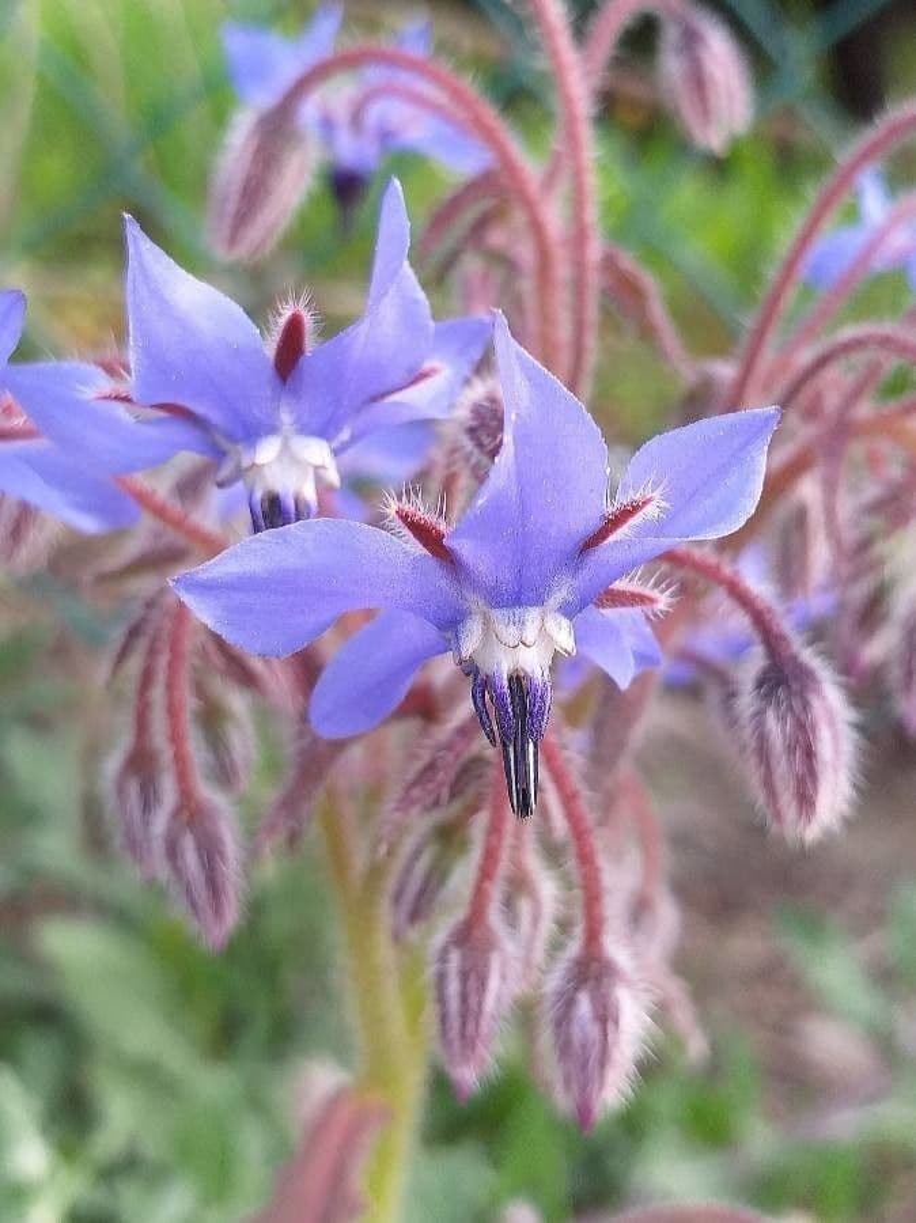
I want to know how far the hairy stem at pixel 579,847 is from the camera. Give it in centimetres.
12.7 centimetres or so.

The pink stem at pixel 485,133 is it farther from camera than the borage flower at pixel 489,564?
Yes.

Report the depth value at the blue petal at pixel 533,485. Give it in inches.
The depth is 4.2 inches.

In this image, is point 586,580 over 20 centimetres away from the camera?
No.

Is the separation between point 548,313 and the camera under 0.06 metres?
No.

